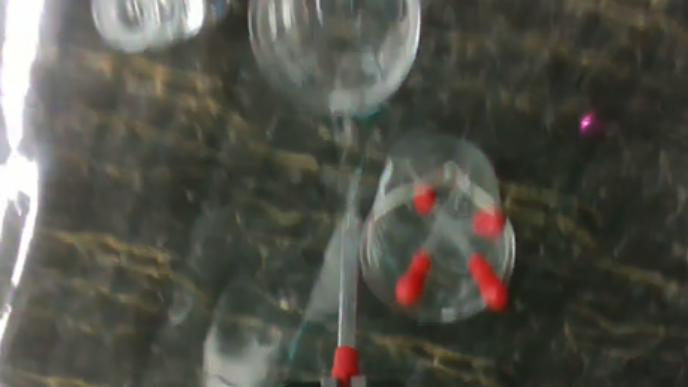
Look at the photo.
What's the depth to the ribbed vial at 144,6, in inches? Approx. 14.8 inches
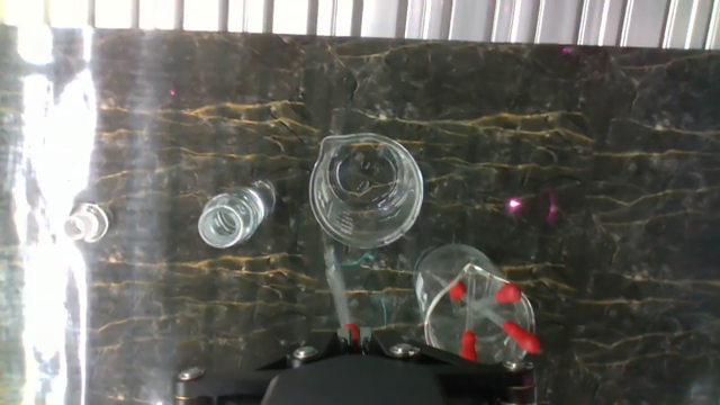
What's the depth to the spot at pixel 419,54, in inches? Approx. 17.9 inches
